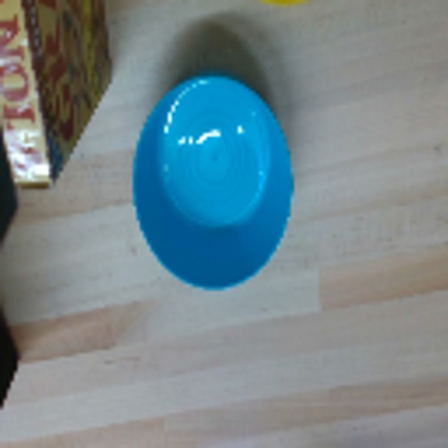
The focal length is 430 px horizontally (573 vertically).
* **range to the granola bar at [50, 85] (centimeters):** 22.9
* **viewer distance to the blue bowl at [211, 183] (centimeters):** 35.3
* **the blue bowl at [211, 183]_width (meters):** 0.119
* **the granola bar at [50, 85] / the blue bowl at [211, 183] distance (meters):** 0.151
